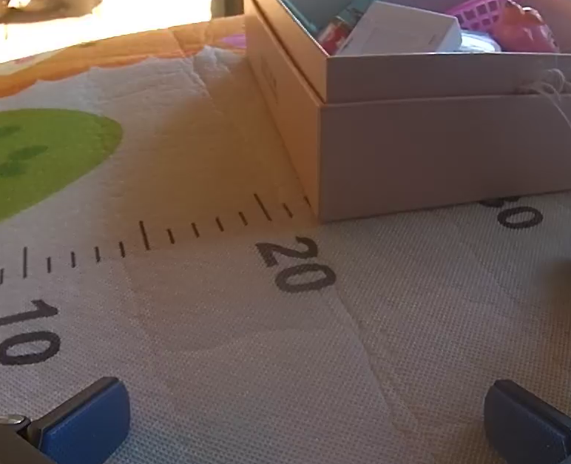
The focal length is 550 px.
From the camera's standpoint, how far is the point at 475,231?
0.220m

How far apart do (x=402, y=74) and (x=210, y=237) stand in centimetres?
9.6

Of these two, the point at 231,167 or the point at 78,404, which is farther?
the point at 231,167

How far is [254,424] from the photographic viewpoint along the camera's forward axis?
15.0 cm

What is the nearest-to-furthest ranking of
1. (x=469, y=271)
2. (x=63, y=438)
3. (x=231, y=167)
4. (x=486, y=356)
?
(x=63, y=438), (x=486, y=356), (x=469, y=271), (x=231, y=167)

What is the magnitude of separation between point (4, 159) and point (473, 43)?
256 mm

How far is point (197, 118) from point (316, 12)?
0.119 m

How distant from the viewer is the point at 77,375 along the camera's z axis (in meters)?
0.163

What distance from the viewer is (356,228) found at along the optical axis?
0.728 feet

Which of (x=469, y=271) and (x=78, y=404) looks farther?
(x=469, y=271)

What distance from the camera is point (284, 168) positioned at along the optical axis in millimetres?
259

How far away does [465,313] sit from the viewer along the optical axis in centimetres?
18.3

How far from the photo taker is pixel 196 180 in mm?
251

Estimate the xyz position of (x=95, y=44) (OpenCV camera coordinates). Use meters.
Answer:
(-0.155, -0.153, 0.415)

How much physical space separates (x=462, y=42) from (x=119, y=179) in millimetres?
181

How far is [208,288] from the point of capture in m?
0.195

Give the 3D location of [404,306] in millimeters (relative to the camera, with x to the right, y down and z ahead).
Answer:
(41, 25, 187)

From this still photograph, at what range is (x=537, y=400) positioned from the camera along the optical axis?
0.363ft

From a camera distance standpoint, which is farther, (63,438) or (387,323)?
(387,323)

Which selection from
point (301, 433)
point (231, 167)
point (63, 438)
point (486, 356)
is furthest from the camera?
point (231, 167)

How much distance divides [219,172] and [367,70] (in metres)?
0.094

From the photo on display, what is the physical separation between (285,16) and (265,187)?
0.077 m

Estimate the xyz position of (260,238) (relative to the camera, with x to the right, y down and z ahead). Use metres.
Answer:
(-0.010, 0.003, 0.217)
